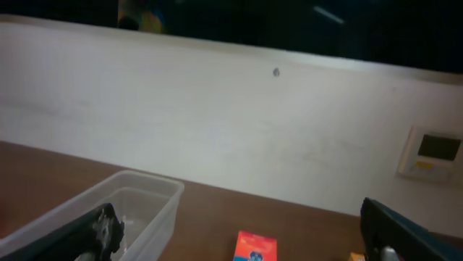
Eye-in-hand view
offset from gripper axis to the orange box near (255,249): Right by 4 centimeters / down by 27 centimeters.
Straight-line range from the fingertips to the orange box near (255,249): 33 centimeters.
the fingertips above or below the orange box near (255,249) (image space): Above.
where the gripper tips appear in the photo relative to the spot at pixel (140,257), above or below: Above.
